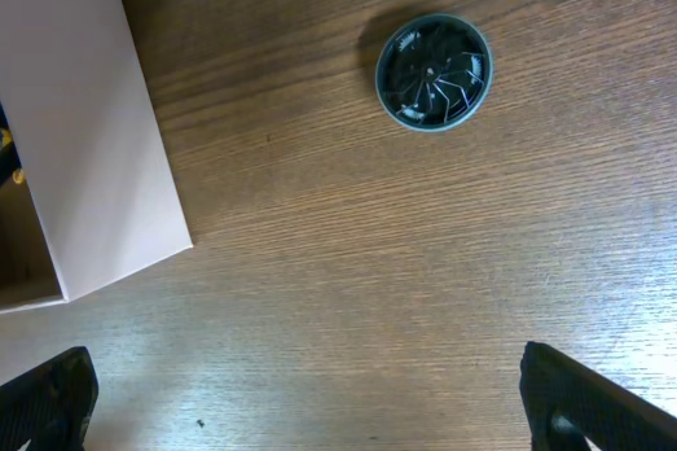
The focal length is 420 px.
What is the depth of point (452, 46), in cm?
18.9
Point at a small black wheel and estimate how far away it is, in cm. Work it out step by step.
Position in the image: (434, 70)
Edges: (434, 14), (434, 131)
Apparent size = 131 - 14 = 117 px
Actual size: about 5.3 cm
Distance = focal length * actual size / apparent size = 420 * 5.3 / 117 = 19.0 cm
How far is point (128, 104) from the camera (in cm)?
25.6
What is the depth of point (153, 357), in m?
0.324
